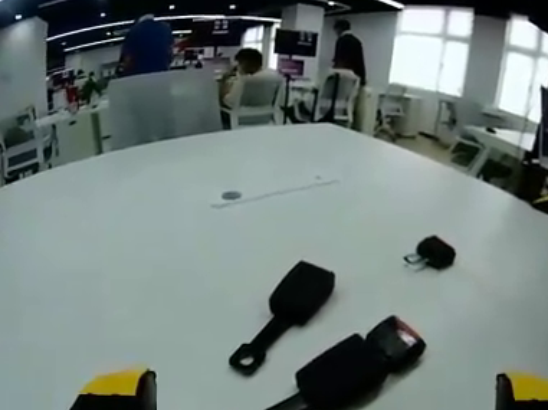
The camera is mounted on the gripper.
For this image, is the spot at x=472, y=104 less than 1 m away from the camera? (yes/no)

no

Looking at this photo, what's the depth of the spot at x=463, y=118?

around 2.54 m

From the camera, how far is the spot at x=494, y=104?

around 3.62 m

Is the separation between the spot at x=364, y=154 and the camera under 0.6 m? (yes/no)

no

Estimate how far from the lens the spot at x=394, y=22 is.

around 4.89 m

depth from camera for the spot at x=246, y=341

around 0.29 m

